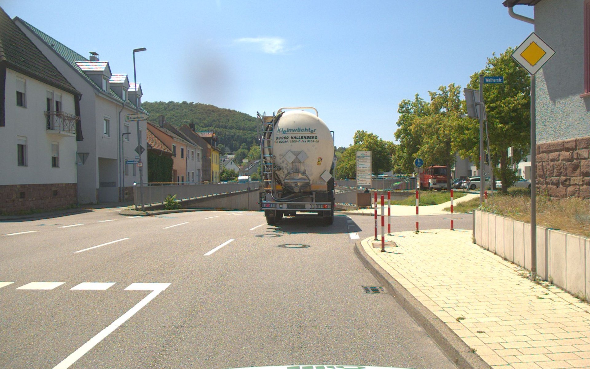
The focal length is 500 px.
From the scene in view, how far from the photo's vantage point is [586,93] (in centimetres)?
947

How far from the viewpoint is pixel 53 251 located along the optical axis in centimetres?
1093

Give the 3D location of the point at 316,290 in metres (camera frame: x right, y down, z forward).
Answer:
(0.25, 1.50, 7.17)

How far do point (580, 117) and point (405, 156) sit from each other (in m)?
42.1

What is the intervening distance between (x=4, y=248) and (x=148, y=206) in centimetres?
1790

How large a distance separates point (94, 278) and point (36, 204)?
70.8 ft

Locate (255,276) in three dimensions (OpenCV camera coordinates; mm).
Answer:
(-722, 1469, 8038)

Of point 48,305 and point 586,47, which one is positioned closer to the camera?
point 48,305

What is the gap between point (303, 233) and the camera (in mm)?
15093

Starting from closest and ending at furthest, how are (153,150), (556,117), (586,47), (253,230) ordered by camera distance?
(586,47) → (556,117) → (253,230) → (153,150)

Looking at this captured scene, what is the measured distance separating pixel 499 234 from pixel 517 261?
1.06m

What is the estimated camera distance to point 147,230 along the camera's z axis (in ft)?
51.8

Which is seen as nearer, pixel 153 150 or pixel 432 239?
pixel 432 239

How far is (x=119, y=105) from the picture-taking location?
132 feet

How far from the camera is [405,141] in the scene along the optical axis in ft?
164

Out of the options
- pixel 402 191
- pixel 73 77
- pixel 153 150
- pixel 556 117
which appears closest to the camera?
pixel 556 117

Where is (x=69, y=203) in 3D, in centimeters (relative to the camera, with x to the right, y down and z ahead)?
(-1422, 128, 3064)

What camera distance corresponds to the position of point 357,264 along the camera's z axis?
30.7 feet

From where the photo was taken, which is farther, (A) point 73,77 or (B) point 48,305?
(A) point 73,77

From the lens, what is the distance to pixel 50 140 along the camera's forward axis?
28097 mm

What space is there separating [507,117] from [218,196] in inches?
1260

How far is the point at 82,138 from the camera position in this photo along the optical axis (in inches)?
1267

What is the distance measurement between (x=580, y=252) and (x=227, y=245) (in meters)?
8.05
